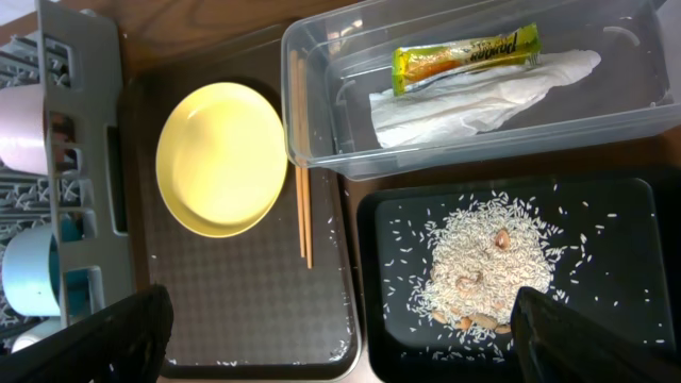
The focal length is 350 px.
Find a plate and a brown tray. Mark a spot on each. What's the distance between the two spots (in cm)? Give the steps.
Plate: pixel (220, 153), depth ~ 43.1 cm
Brown tray: pixel (266, 326), depth ~ 40.4 cm
Difference in the image plane ~ 21.4 cm
Depth difference = 43.1 - 40.4 = 2.7 cm
Distance = sqrt(difference in the image plane**2 + depth difference**2) = sqrt(21.4**2 + 2.7**2) = 21.6 cm
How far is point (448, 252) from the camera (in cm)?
34.6
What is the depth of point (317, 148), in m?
0.310
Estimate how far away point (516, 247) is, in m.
0.327
